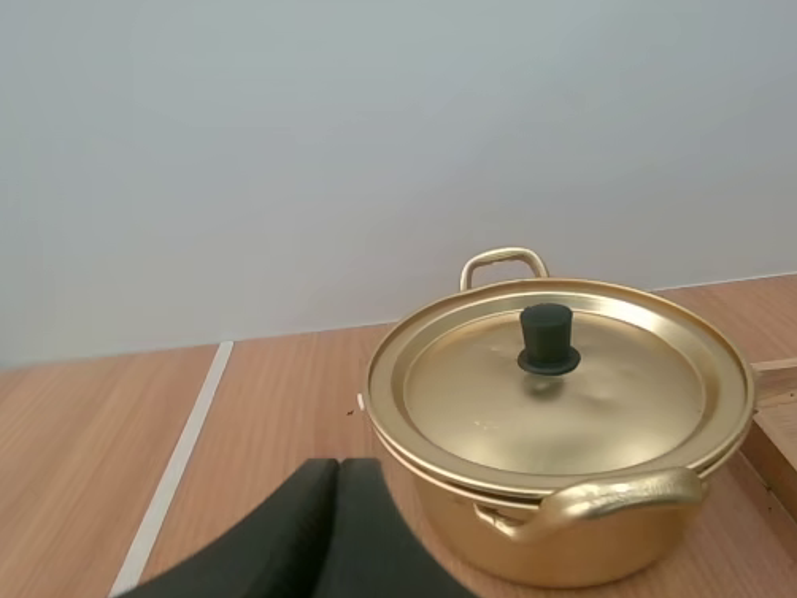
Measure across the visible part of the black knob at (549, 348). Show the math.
Real size ≈ 3.2 cm
Endpoints: (549, 303), (549, 375)
Size in pixels = 375 - 303 = 72 px
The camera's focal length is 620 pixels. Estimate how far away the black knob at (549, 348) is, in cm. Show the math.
Depth = focal length × real size / size in pixels = 620 × 3.2 / 72 = 27.6 cm
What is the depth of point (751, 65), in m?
0.41
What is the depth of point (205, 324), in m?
0.50
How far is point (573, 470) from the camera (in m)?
0.23
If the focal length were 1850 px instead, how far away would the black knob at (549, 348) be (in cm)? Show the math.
Depth = focal length × real size / size in pixels = 1850 × 3.2 / 72 = 82.2 cm
